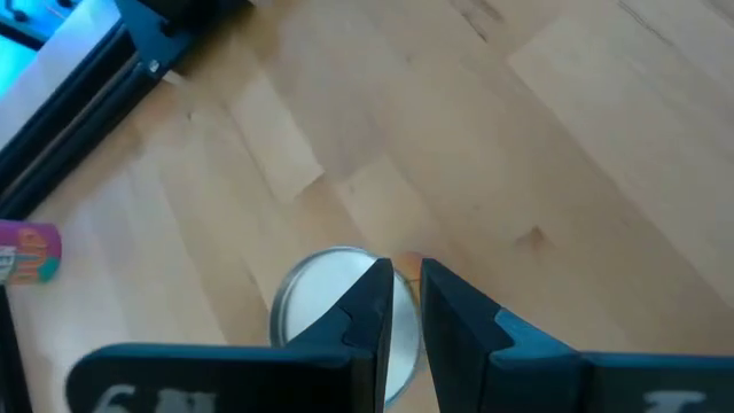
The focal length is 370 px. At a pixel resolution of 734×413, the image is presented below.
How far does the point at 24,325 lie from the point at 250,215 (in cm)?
30.8

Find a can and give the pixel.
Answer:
[307,295]

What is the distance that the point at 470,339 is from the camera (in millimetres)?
65

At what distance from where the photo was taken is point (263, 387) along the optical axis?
36 mm

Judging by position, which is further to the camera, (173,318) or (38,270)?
(38,270)

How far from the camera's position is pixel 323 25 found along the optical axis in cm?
29.5

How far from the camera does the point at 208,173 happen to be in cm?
32.0

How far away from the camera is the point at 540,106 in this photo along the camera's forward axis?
0.225m

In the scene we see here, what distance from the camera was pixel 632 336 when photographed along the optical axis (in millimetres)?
193

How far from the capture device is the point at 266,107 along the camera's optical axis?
30.6 cm

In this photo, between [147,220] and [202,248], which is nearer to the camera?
[202,248]

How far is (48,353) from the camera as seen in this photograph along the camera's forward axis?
1.208ft

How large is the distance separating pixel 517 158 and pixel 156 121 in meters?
0.327

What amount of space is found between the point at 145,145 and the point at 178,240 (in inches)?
4.24

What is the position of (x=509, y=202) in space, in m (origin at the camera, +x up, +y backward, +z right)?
(0.004, -0.225, 0.085)

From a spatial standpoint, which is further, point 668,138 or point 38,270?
point 38,270

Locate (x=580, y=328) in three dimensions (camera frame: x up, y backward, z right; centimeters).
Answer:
(-6.5, -20.2, 11.6)

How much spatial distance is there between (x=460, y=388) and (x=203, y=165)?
31.0 centimetres
